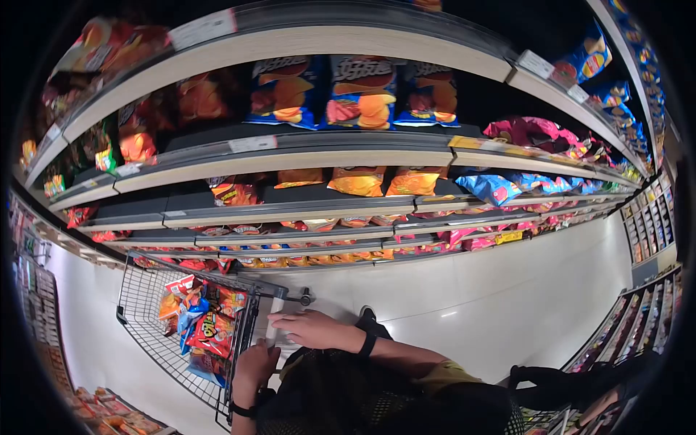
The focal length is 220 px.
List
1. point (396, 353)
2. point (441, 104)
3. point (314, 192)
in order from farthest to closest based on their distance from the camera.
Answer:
point (314, 192) > point (441, 104) > point (396, 353)

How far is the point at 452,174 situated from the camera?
758mm

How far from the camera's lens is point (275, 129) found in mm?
427

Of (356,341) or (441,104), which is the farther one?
(441,104)

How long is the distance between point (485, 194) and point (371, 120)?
0.499 m

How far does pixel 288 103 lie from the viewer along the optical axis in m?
0.387

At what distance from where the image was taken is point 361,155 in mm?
438

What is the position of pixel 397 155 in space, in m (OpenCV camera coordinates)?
(0.098, -0.116, 0.443)

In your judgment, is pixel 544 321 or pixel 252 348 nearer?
pixel 252 348

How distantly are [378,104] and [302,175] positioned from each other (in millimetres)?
344

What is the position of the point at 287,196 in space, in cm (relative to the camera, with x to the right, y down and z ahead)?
(-19.2, -4.4, 66.8)

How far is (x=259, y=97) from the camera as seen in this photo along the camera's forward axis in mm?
381

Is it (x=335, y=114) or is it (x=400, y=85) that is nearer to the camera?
(x=335, y=114)

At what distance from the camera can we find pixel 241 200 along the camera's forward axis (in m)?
0.591

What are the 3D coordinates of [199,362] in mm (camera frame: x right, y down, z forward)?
(-550, 549, 532)

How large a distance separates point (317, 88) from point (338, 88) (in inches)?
2.54

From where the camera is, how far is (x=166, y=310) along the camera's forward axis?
2.119ft

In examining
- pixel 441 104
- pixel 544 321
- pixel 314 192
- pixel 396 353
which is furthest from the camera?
pixel 544 321

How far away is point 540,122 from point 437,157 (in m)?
0.285

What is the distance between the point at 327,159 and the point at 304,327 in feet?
1.107

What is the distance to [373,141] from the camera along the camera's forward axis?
446 millimetres

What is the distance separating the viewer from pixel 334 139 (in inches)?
17.09

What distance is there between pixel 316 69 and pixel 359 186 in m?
0.351
